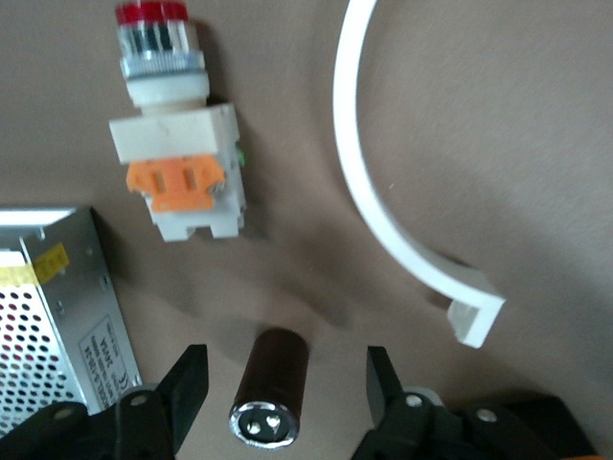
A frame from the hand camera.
(1) Quick one: the surface at <491, 409> nearer the lens than the surface at <319, 280>? Reply YES or NO.
Solution: YES
(2) is the camera less than 6 centimetres away from the capacitor at pixel <269, 401>
Reply YES or NO.
Solution: NO
(3) which of the surface at <578, 181> and the surface at <127, 121> does the camera see from farther away
Solution: the surface at <578, 181>
